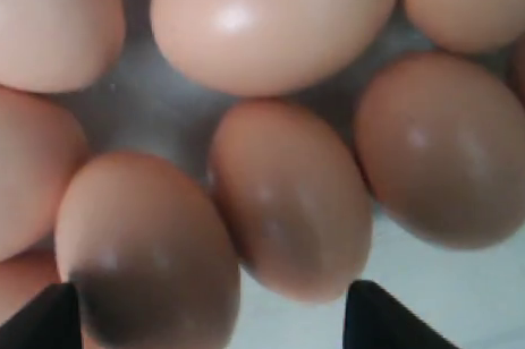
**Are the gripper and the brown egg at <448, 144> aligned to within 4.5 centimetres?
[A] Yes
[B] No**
B

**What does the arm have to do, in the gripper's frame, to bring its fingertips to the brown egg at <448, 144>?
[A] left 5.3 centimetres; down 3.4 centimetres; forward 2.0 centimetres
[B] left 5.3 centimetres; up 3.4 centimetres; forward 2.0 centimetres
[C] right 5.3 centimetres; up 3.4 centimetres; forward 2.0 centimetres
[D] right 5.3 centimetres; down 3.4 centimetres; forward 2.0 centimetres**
C

